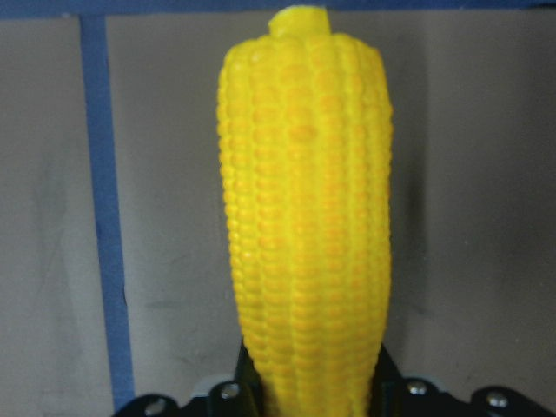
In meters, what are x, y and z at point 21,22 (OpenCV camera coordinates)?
(-0.098, -0.071, 0.152)

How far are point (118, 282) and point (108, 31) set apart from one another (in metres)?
0.10

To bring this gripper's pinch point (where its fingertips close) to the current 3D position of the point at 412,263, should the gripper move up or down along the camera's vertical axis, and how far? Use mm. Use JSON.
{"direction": "up", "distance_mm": 35}

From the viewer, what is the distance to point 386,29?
0.15m

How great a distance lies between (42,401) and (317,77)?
0.596 ft

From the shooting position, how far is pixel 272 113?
10.5 centimetres

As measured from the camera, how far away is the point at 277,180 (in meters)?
0.11

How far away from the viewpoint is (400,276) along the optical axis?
169 mm

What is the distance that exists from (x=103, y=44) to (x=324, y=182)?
10.7 cm

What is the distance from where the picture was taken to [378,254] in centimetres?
11.6

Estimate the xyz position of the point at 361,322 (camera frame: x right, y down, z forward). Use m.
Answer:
(0.024, 0.033, 0.117)

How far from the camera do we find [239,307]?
0.12 metres

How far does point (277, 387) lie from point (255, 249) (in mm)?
43

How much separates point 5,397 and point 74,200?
96 mm

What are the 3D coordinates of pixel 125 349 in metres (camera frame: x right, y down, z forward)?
(-0.066, 0.060, 0.174)

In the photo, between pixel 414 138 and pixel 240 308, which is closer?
pixel 240 308

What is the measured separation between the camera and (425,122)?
158 millimetres

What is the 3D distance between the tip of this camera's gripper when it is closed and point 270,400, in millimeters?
41

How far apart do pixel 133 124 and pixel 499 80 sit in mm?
144

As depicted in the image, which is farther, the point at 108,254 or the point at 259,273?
the point at 108,254

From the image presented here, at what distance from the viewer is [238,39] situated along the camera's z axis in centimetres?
15.3

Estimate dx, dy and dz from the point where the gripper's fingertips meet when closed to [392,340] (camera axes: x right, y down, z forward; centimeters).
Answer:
(3.6, -0.2, 1.3)

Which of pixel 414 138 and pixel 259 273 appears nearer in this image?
pixel 259 273

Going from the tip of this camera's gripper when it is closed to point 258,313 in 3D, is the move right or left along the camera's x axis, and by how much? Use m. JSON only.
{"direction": "left", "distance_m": 0.018}

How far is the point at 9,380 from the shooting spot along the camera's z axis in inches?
6.94
